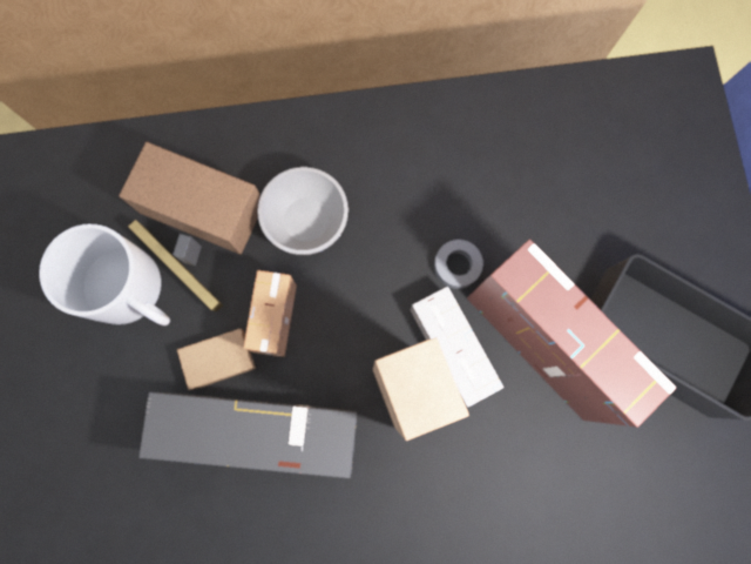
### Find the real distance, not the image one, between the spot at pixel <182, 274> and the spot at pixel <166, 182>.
10.8 centimetres

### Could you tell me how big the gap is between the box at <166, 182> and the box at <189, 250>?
0.9 centimetres

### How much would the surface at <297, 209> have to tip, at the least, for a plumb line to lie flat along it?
90°

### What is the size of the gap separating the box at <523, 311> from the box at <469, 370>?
2.1 centimetres

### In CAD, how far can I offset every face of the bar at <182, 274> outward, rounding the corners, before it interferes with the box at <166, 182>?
1.3 centimetres

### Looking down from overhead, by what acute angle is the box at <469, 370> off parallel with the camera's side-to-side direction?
62°

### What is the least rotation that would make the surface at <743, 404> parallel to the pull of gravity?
0°

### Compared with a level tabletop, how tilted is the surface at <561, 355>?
89°

